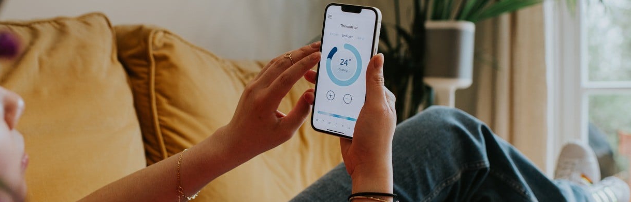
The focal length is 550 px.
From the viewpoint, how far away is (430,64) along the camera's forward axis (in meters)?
1.85

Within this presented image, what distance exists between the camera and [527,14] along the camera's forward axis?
2.06 meters

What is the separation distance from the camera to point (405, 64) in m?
2.00

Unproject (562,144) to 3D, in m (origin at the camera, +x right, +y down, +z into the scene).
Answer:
(0.99, 0.18, 2.19)

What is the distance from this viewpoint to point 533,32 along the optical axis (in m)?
2.05

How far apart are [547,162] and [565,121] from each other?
25 cm

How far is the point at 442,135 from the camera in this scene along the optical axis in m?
0.98

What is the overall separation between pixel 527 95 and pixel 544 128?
0.45ft

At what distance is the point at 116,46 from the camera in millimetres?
1106

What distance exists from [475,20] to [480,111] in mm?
486

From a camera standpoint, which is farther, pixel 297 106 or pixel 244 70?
pixel 244 70

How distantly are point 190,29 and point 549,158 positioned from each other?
140 centimetres

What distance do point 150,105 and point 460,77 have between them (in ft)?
3.71

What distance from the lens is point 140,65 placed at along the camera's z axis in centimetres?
106

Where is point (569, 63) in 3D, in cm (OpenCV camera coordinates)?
(101, -15, 217)

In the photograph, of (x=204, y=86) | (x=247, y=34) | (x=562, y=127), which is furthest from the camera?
(x=562, y=127)

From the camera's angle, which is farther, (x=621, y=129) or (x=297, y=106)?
(x=621, y=129)

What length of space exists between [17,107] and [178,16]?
4.65 ft

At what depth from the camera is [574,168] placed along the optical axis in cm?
150

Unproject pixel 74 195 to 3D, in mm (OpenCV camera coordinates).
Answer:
(-338, 133, 762)

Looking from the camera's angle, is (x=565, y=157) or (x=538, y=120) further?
(x=538, y=120)

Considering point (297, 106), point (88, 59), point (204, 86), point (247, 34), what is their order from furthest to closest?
point (247, 34)
point (204, 86)
point (88, 59)
point (297, 106)

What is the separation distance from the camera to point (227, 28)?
177 cm
